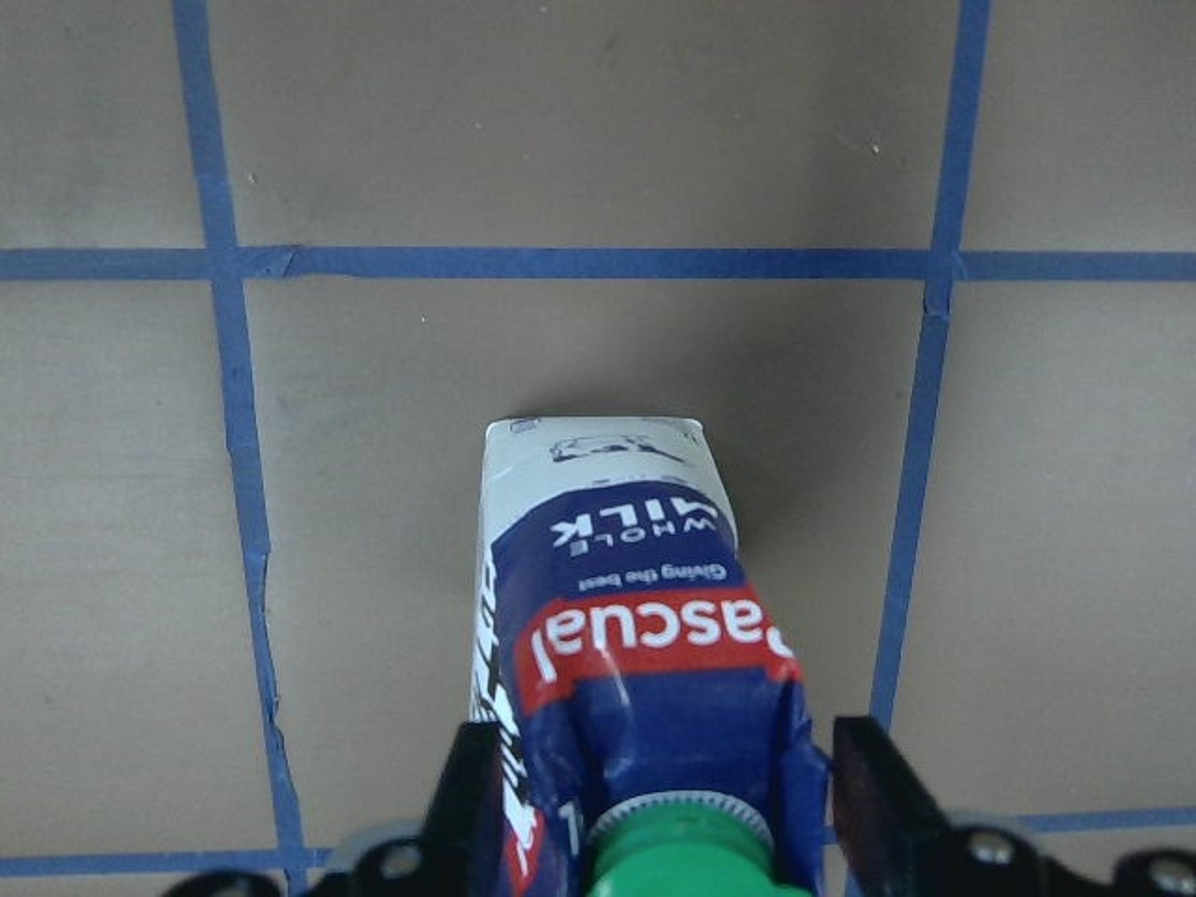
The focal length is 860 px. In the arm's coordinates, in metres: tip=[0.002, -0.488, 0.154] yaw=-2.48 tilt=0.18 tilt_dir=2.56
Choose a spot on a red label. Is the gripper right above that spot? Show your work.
Red label: pixel (686, 630)
Going straight down, the gripper lands at: (609, 496)
Gap right in the picture ~ 0.004 m
Gap up in the picture ~ 0.029 m (measured in the arm's xy plane; from this camera angle, the point appears below the landing spot)
Picture right, in the arm's axes = (cos(yaw), sin(yaw)) = (cos(-2.48), sin(-2.48)) = (-0.789, -0.614)
Picture up, in the arm's axes = (-sin(yaw), cos(yaw)) = (0.614, -0.789)
Move = gap right * picture right + gap up * picture up = 0.004 * (-0.789, -0.614) + 0.029 * (0.614, -0.789) = (0.015, -0.025) m
New position = tip + move = (0.002, -0.488) + (0.015, -0.025) = (0.017, -0.513) m
Distance to move = sqrt(0.015**2 + (-0.025)**2) = 0.029 m
Lined up (within 0.02 m)? 0.029 >= 0.02, so no
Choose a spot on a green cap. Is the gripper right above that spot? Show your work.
Green cap: pixel (669, 849)
Going straight down, the gripper lands at: (609, 496)
Gap right in the picture ~ -0.004 m
Gap up in the picture ~ 0.007 m (measured in the arm's xy plane; from this camera angle, the point appears below the landing spot)
Picture right, in the arm's axes = (cos(yaw), sin(yaw)) = (cos(-2.48), sin(-2.48)) = (-0.789, -0.614)
Picture up, in the arm's axes = (-sin(yaw), cos(yaw)) = (0.614, -0.789)
Move = gap right * picture right + gap up * picture up = -0.004 * (-0.789, -0.614) + 0.007 * (0.614, -0.789) = (0.007, -0.003) m
New position = tip + move = (0.002, -0.488) + (0.007, -0.003) = (0.009, -0.491) m
Distance to move = sqrt(0.007**2 + (-0.003)**2) = 0.008 m
Lined up (within 0.02 m)? 0.008 < 0.02, so yes
